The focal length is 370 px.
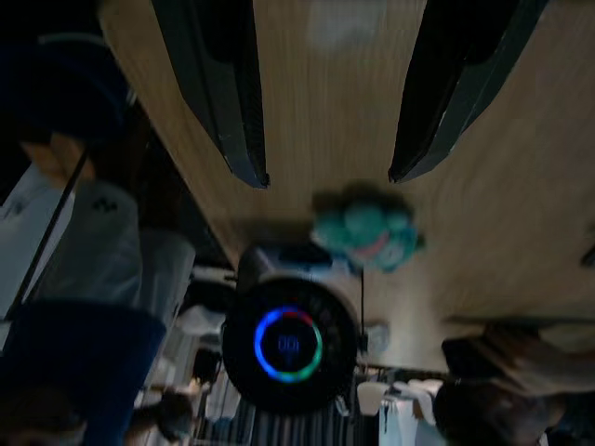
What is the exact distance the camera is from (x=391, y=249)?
0.349m

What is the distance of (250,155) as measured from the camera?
0.288ft

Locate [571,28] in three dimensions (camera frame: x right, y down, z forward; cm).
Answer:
(12.9, -9.6, 17.7)

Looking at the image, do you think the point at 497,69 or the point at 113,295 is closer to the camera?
the point at 497,69

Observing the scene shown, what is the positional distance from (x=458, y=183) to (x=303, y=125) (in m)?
0.134

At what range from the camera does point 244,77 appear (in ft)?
0.240

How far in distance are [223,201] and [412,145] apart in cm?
29.7

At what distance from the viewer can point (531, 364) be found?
0.542 metres

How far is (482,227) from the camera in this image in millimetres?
352

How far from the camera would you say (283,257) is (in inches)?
16.54

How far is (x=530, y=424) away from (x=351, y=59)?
797 millimetres

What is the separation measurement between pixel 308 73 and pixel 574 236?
0.300m

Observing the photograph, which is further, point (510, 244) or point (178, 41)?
point (510, 244)

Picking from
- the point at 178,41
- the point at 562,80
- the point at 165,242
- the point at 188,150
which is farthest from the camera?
the point at 165,242

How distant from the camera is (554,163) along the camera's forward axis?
26.6cm

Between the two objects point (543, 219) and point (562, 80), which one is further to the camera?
point (543, 219)

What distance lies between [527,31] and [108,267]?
0.906 meters

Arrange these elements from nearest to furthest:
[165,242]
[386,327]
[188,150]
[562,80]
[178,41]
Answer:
[178,41], [562,80], [188,150], [386,327], [165,242]

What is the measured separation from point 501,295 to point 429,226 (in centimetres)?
21.8

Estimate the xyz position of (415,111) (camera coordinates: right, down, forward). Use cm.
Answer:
(2.8, -2.9, 9.0)

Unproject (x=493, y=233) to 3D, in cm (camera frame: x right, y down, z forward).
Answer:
(18.7, 0.2, 36.1)

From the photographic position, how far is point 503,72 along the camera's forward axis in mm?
67

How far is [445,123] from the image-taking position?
7.8cm
